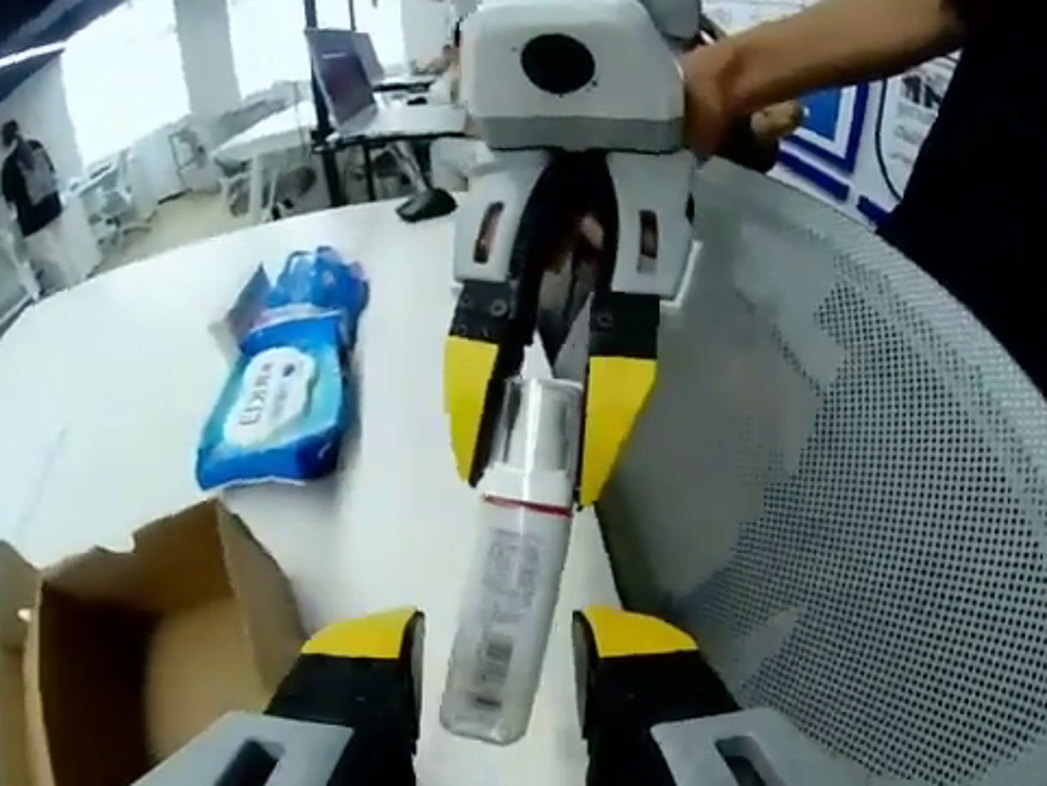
From this photo, how wide is the bottle at pixel (525, 484)?
26mm
How far are the bottle at pixel (525, 484) and the blue wipes pack at pixel (279, 419) from each other?
254mm
which is deeper the bottle at pixel (525, 484) or the blue wipes pack at pixel (279, 419)
The blue wipes pack
